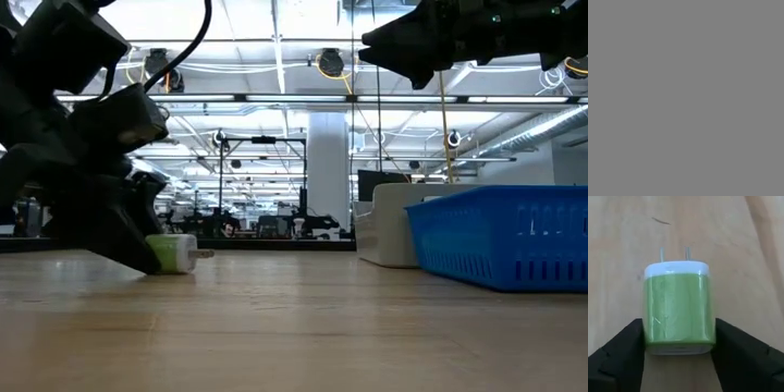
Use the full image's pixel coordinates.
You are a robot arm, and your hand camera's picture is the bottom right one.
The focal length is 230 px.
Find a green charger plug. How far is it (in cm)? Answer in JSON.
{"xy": [679, 311], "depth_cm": 8.9}
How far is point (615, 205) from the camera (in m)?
0.15
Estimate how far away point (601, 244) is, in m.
0.14
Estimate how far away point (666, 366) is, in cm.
10.7
